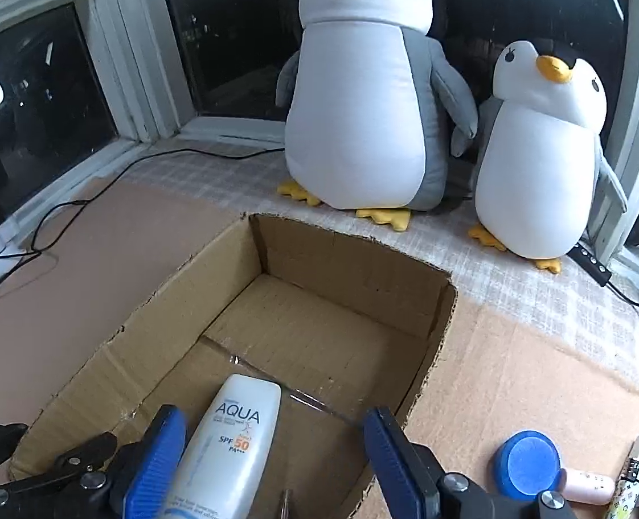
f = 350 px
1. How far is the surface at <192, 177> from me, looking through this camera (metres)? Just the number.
0.468
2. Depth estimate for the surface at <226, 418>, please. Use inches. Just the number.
7.3
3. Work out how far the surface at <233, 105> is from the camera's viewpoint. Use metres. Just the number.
0.564
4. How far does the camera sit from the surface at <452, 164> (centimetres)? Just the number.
35.6
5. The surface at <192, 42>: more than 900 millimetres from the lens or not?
no
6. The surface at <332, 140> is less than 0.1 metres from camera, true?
no
